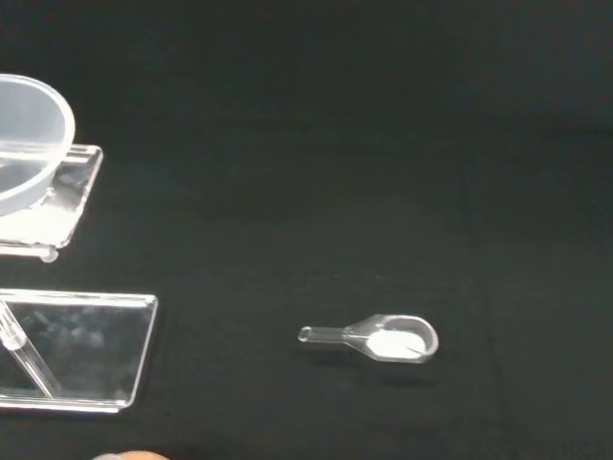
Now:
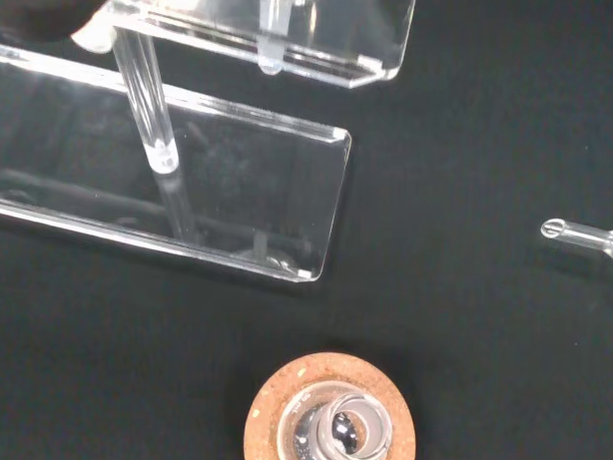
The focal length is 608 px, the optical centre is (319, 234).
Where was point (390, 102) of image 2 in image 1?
[188, 269]
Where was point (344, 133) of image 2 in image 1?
[153, 297]
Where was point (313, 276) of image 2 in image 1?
[127, 403]
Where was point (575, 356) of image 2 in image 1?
[332, 424]
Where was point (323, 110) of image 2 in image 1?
[138, 284]
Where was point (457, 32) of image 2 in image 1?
[237, 215]
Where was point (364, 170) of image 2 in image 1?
[169, 319]
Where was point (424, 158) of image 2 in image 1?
[214, 303]
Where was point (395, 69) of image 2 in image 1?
[67, 242]
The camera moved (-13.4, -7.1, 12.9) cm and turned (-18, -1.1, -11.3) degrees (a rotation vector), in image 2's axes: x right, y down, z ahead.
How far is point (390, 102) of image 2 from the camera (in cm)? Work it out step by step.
In image 1: (188, 269)
Lens distortion: small
With the camera's turn undone = (188, 269) rotated by (18, 1.1, 11.3) degrees = (210, 49)
Shift in x = 210 − 390 = -180 px
Pixels from centre = 210 − 319 = -109 px
Depth = (focal length × move right − pixels from centre × move ahead) ÷ shift = (608 × (-13.4) − (-109) × 12.9) ÷ (-180) = (-8147.2 − (-1406.1)) ÷ (-180) = -6741.1 ÷ (-180) = 37.5 cm
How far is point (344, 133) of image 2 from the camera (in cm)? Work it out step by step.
In image 1: (153, 297)
Lens distortion: small
With the camera's turn undone = (153, 297) rotated by (18, 1.1, 11.3) degrees = (171, 71)
Shift in x = 171 − 344 = -173 px
Pixels from centre = 171 − 319 = -148 px
Depth = (focal length × move right − pixels from centre × move ahead) ÷ shift = (608 × (-13.4) − (-148) × 12.9) ÷ (-173) = (-8147.2 − (-1909.2)) ÷ (-173) = -6238 ÷ (-173) = 36.1 cm
